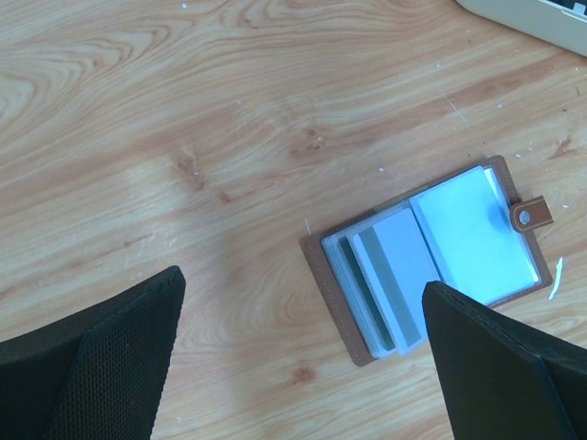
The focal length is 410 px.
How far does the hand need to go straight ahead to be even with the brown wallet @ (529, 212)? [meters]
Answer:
The forward offset of the brown wallet @ (529, 212) from the gripper's fingertips along the approach axis is 0.113 meters.
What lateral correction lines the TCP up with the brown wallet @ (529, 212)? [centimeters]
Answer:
With respect to the gripper tips, the lateral displacement of the brown wallet @ (529, 212) is 15.3 centimeters right.
